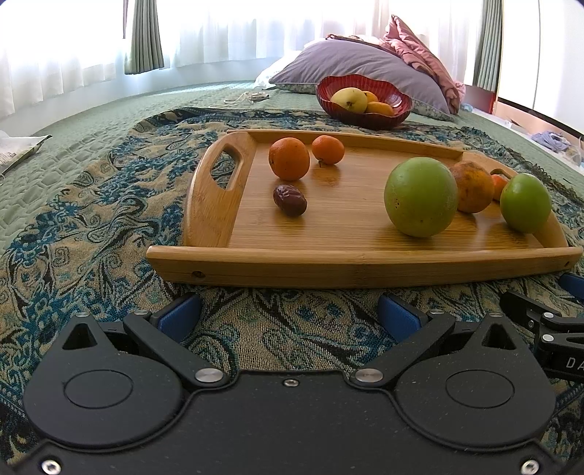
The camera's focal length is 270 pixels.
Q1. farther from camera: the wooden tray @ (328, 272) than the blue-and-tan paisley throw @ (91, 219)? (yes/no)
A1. no

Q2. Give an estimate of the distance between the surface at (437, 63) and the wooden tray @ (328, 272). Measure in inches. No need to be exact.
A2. approximately 45 inches

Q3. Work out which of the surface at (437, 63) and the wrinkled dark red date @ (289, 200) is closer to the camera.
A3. the wrinkled dark red date @ (289, 200)

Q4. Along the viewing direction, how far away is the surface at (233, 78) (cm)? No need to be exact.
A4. approximately 147 centimeters

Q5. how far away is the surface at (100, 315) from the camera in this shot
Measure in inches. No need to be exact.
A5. approximately 5 inches

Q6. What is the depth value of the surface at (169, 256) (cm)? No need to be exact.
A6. approximately 14 centimeters

